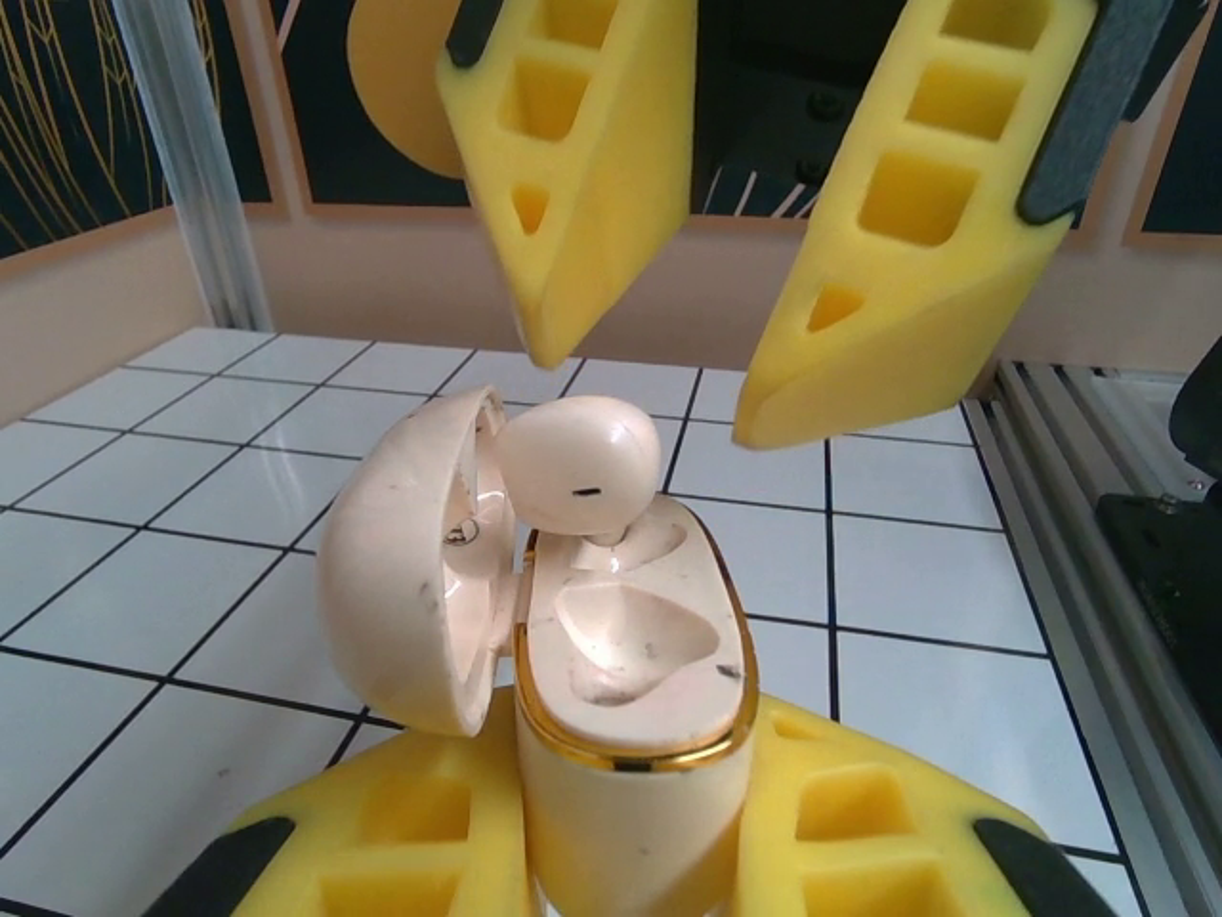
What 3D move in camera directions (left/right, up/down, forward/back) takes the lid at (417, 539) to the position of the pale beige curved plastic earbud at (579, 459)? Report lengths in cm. 1.5 cm right / 0.8 cm up / 1.3 cm forward
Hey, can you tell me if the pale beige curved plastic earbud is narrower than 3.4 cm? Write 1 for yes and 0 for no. 1
